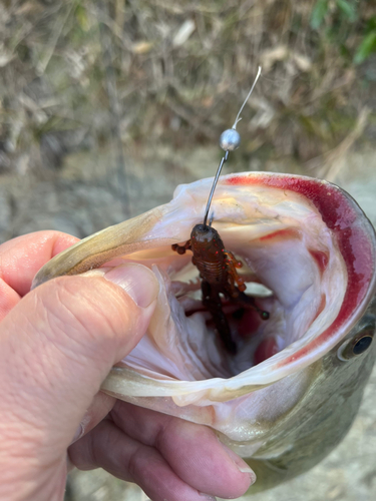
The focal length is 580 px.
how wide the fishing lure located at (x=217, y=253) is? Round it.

1 inch

